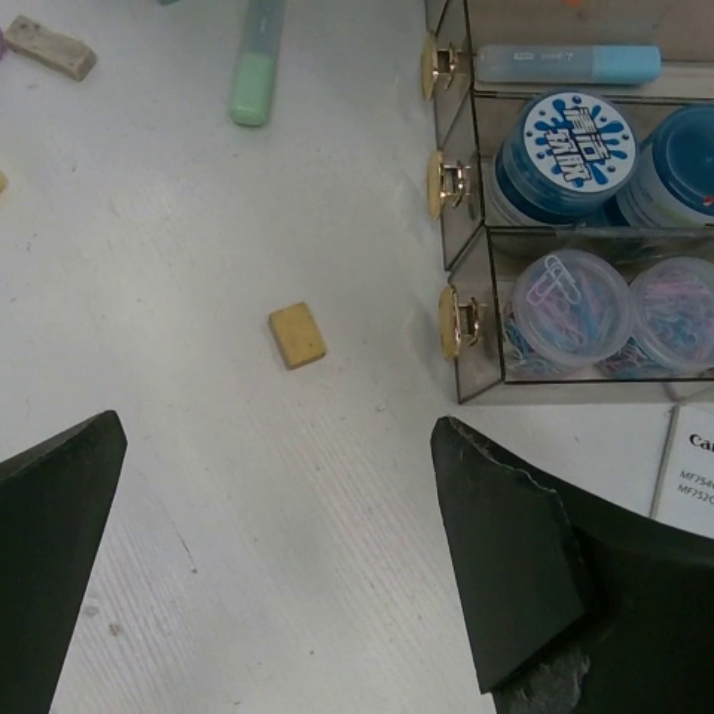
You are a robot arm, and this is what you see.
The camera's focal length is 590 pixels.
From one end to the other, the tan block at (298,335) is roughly 3.6 cm.
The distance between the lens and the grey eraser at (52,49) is 36.3 cm.
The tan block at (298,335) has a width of 2.4 cm.
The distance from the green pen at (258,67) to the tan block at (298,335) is 17.6 cm.
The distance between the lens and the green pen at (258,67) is 36.2 cm.
